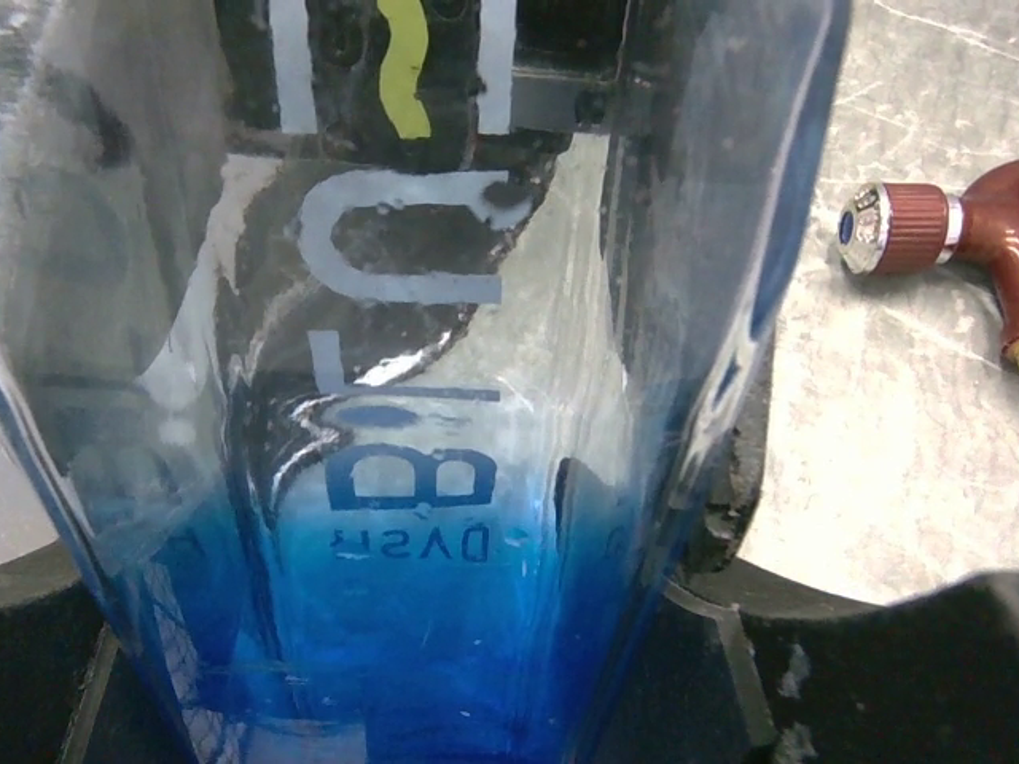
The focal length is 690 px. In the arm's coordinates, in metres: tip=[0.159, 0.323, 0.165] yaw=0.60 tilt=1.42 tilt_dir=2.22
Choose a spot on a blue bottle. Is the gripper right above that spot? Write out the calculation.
Blue bottle: at (352, 253)
Going straight down, the gripper lands at: (524, 617)
Offset right in the image ~ 0.022 m (measured parallel to the ground, though from here the point appears left of the landing spot)
Offset up in the image ~ -0.015 m (measured parallel to the ground, though from here the point appears above the landing spot)
Image right, in the arm's axes = (cos(yaw), sin(yaw)) = (cos(0.60), sin(0.60)) = (0.825, 0.565)
Image up, in the arm's axes = (-sin(yaw), cos(yaw)) = (-0.565, 0.825)
Move = offset right * image right + offset up * image up = 0.022 * (0.825, 0.565) + (-0.015) * (-0.565, 0.825) = (0.027, 0.000) m
Target = tip + move = (0.159, 0.323) + (0.027, 0.000) = (0.186, 0.323) m
Length of the move = sqrt(0.027**2 + 0.000**2) = 0.027 m
Lined up (within 0.02 m)? 0.027 >= 0.02, so no
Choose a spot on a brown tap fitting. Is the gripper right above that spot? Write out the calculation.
Brown tap fitting: at (909, 226)
Going straight down, the gripper lands at: (524, 617)
Offset right in the image ~ 0.172 m
Offset up in the image ~ 0.134 m
Image right, in the arm's axes = (cos(yaw), sin(yaw)) = (cos(0.60), sin(0.60)) = (0.825, 0.565)
Image up, in the arm's axes = (-sin(yaw), cos(yaw)) = (-0.565, 0.825)
Move = offset right * image right + offset up * image up = 0.172 * (0.825, 0.565) + 0.134 * (-0.565, 0.825) = (0.066, 0.208) m
Target = tip + move = (0.159, 0.323) + (0.066, 0.208) = (0.225, 0.531) m
Length of the move = sqrt(0.066**2 + 0.208**2) = 0.218 m
Lined up (within 0.02 m)? 0.218 >= 0.02, so no
